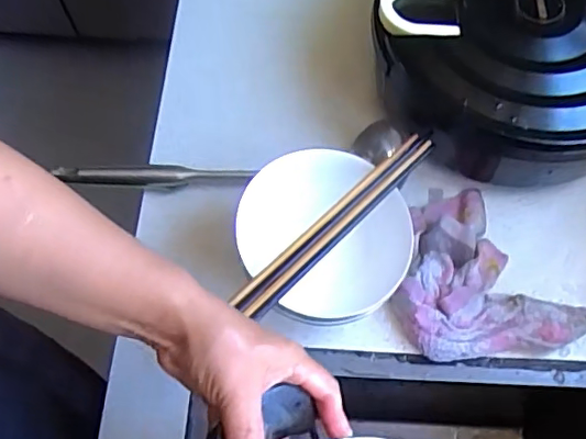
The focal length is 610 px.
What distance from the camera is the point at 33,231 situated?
0.367m

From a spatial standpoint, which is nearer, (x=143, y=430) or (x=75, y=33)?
(x=143, y=430)

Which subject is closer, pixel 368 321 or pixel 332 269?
pixel 332 269

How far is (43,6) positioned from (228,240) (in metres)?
1.289

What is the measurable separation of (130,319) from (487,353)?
324 mm

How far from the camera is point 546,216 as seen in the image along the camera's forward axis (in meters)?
0.603

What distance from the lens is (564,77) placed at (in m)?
0.532

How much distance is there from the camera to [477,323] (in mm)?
540

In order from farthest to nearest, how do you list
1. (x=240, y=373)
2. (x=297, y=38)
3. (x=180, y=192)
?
(x=297, y=38)
(x=180, y=192)
(x=240, y=373)

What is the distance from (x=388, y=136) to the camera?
58.2 cm

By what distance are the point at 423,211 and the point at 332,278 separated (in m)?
0.160

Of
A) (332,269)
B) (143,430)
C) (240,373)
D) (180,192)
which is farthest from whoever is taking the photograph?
(180,192)

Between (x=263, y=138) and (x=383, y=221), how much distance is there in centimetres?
18.6

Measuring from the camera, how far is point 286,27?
2.384 ft

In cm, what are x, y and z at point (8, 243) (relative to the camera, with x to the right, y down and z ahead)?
(-16.5, 1.4, 36.5)

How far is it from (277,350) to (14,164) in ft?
0.636

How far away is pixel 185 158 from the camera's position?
2.045 feet

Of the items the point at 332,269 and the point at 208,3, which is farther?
the point at 208,3

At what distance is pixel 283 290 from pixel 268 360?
0.301 feet

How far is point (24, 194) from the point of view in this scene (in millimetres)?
366

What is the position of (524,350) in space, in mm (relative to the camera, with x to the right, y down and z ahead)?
(211, 120, 548)

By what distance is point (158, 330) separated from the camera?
0.389 metres

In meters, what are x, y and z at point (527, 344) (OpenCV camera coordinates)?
(0.211, 0.112, 0.543)
